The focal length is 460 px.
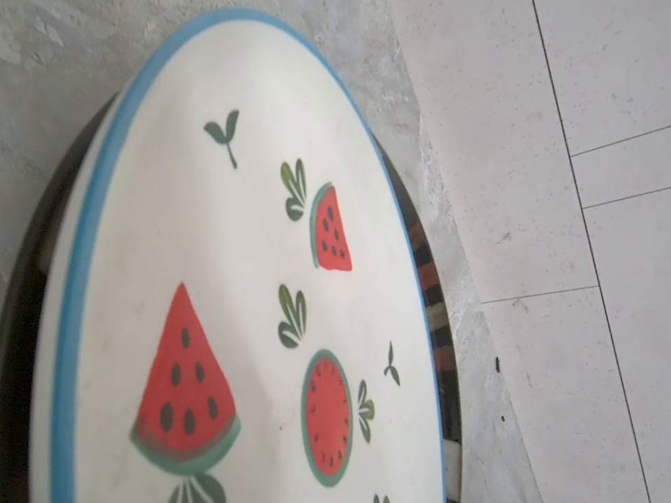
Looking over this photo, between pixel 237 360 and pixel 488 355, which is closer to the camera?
pixel 237 360

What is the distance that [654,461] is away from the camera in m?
0.452

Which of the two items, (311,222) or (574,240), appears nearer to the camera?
(311,222)

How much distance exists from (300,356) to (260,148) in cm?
6.5

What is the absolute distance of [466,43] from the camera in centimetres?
37.3

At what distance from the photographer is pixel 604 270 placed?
404 millimetres

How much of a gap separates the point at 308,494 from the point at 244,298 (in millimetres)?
61

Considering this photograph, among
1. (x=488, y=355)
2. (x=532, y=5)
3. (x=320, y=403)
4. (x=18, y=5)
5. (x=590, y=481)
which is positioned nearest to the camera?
(x=18, y=5)

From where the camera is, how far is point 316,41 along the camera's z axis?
0.247 metres

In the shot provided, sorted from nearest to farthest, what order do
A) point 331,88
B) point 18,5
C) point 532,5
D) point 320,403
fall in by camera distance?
point 18,5 → point 320,403 → point 331,88 → point 532,5

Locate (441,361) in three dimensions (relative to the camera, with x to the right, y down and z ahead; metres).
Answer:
(0.050, 0.052, 0.246)

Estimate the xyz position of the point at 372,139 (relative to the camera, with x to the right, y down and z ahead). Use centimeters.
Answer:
(1.3, -4.4, 21.7)

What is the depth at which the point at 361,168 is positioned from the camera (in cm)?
20.7

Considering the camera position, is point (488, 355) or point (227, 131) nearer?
point (227, 131)

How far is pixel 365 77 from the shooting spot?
29.1cm

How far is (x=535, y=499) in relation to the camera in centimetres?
44.0

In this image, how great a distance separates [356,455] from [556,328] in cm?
31.2

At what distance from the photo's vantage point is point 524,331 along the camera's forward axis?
445mm

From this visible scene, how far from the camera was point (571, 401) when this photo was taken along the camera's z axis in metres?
0.456

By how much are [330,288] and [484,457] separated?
233 millimetres

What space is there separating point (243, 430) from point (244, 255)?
0.048 meters

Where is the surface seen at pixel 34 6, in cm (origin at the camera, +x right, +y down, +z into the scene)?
(-8.2, -6.3, 11.6)

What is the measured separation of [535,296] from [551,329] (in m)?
0.031
